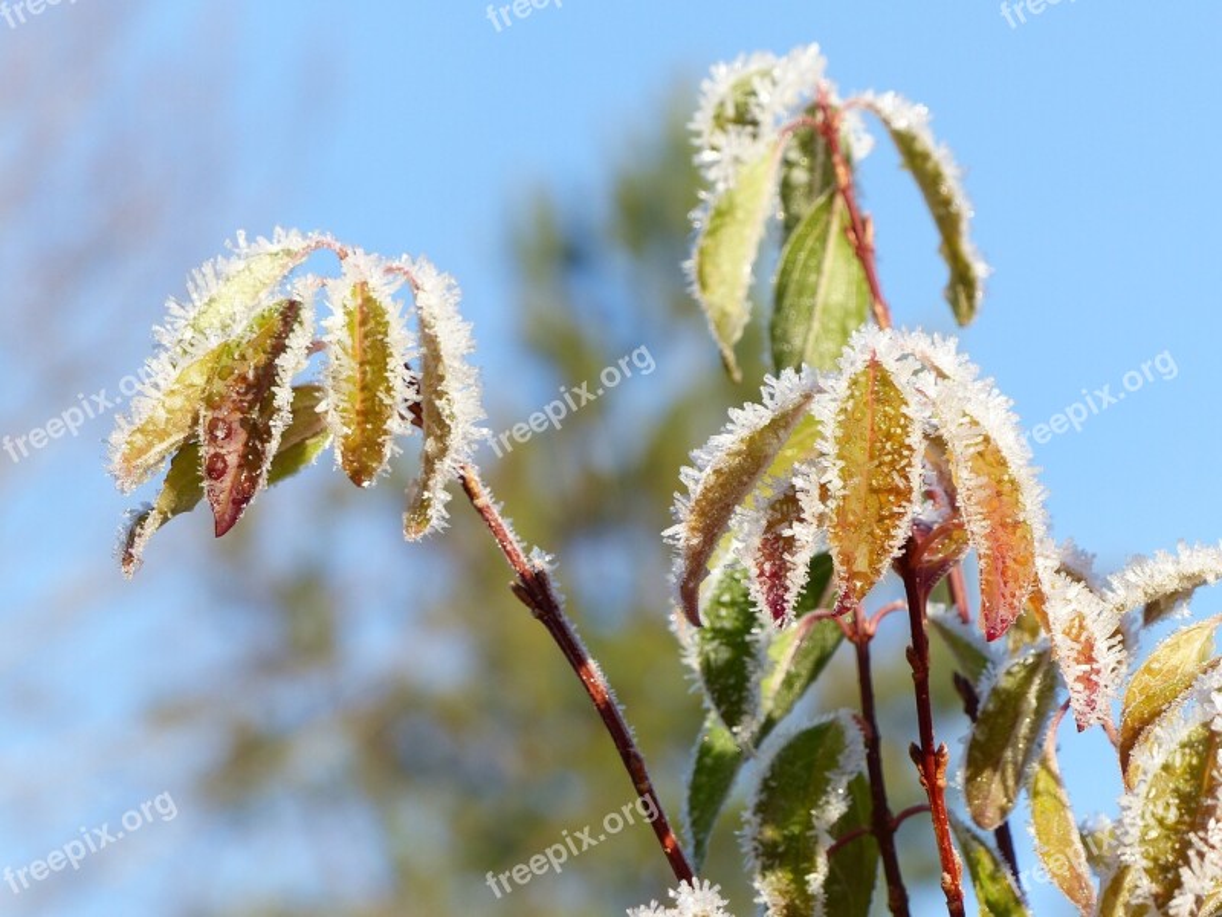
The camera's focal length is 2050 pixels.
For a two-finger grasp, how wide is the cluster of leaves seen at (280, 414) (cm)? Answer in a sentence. I'd estimate 6 cm.
